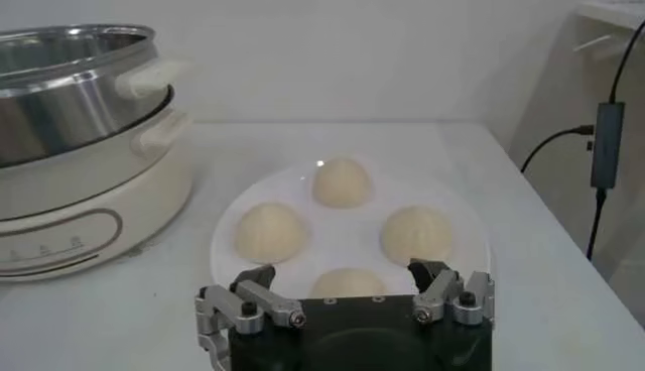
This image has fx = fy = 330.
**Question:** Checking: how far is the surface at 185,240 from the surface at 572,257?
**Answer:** The surface at 185,240 and the surface at 572,257 sit about 469 millimetres from each other.

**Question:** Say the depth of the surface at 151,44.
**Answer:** Along the camera's viewing axis, the surface at 151,44 is 389 millimetres out.

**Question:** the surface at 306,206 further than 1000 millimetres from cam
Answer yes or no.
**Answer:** No.

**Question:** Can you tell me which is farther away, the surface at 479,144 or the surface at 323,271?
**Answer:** Comparing the surface at 479,144 with the surface at 323,271, the object at greater depth is the surface at 479,144.

